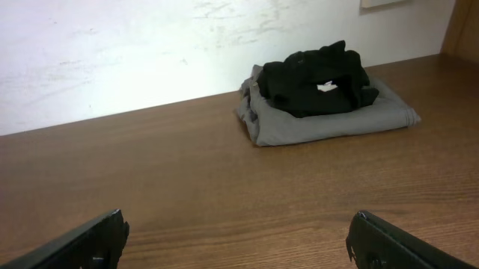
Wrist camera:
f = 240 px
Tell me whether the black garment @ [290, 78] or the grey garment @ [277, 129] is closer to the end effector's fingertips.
grey garment
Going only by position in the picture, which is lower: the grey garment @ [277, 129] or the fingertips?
the fingertips
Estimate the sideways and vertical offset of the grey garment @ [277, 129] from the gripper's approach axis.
right 62 mm, down 83 mm
